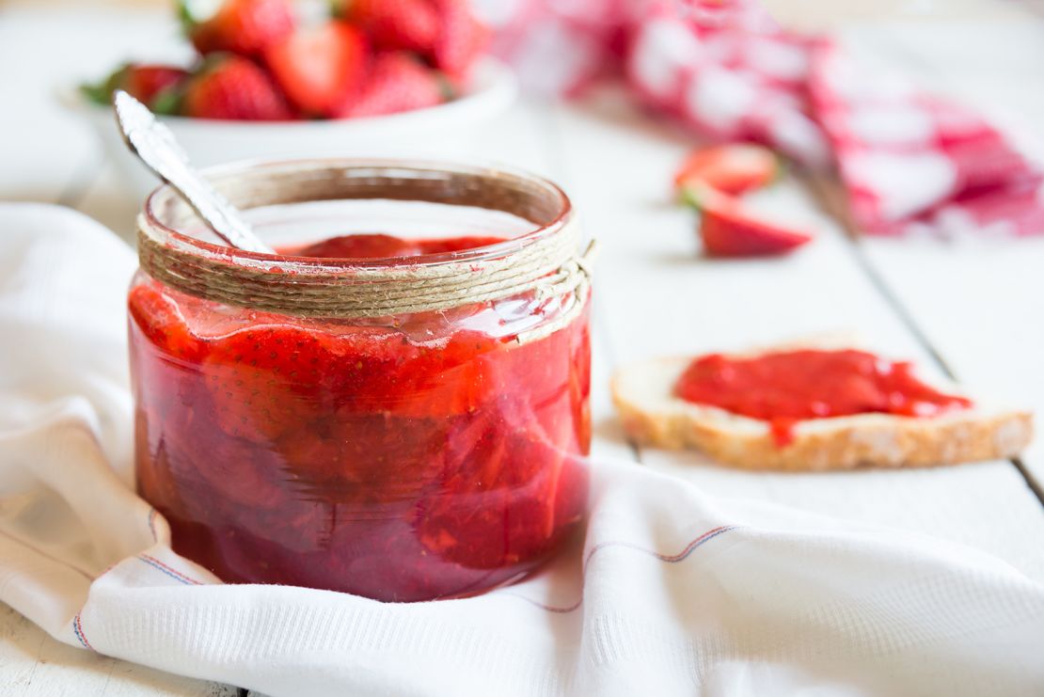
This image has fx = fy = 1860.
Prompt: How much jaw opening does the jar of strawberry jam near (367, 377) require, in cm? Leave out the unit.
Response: 9.2

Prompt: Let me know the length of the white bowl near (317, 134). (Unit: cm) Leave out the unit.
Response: 13.8

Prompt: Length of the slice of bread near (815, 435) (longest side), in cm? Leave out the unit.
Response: 10.2

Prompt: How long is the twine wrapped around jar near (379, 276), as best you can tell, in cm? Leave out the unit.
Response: 9.1

